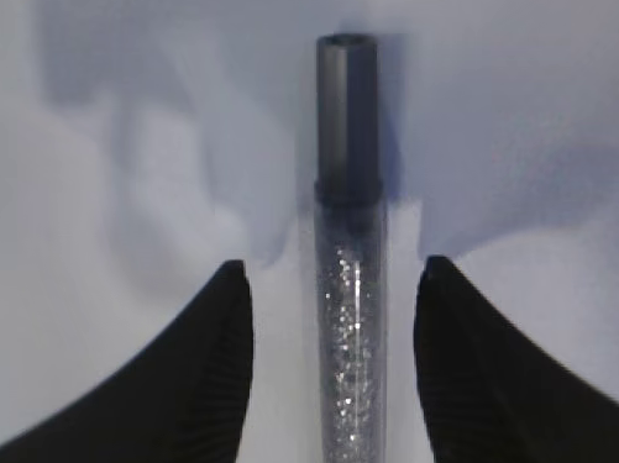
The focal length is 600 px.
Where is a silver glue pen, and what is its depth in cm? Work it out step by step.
Location: (351, 211)
Edge pixels: (317, 251), (383, 250)
Apparent span = √((383 - 317)² + (251 - 250)²) = 66 px
Real span ≈ 1.4 cm
Depth = focal length × real span / apparent span = 600 × 1.4 / 66 = 12.7 cm
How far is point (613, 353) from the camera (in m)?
0.140
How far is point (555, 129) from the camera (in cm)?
12.4
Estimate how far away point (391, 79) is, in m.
0.123
